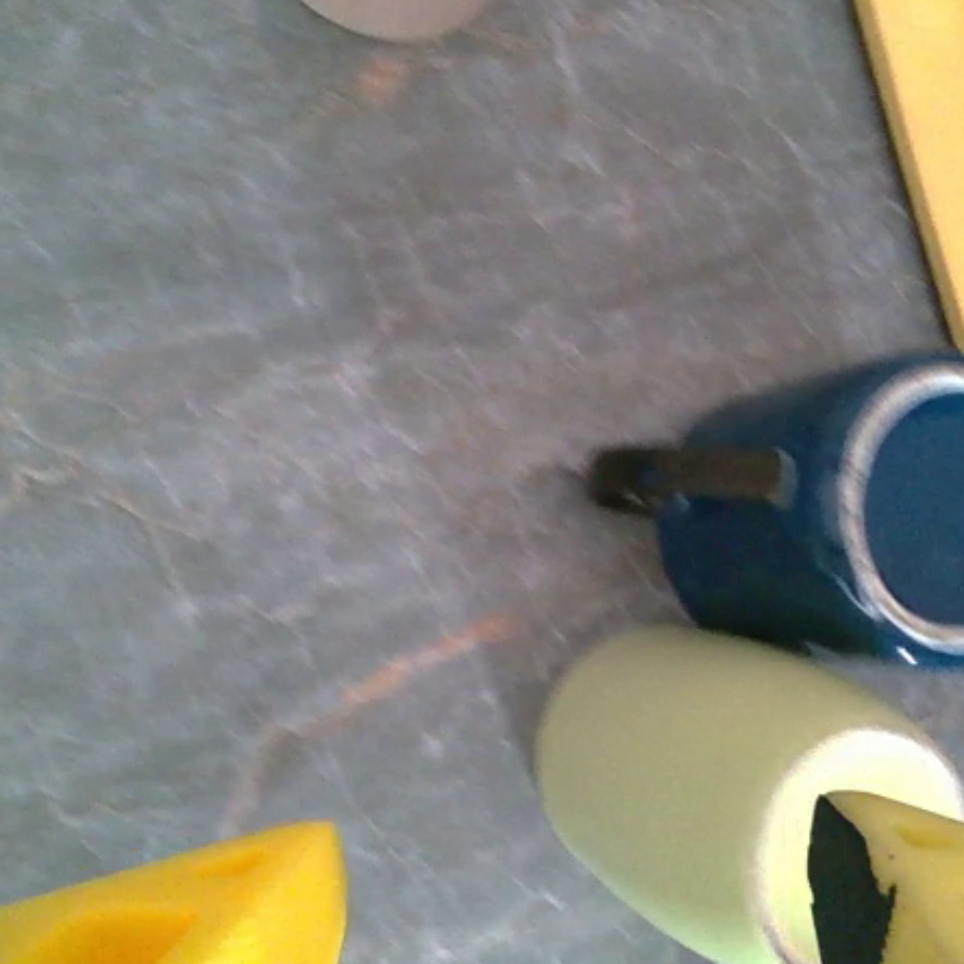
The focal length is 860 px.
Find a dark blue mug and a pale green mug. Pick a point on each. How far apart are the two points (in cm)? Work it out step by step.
Dark blue mug: at (901, 512), depth ≈ 20.8 cm
Pale green mug: at (717, 795), depth ≈ 18.0 cm
Offset in the image plane ≈ 7.8 cm
Depth offset = 20.8 - 18.0 = 2.8 cm
Total distance = √(offset in the image plane² + depth offset²) = √(7.8² + 2.8²) = 8.3 cm
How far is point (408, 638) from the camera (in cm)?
25.1
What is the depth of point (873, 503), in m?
0.20
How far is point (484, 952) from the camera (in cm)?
25.4
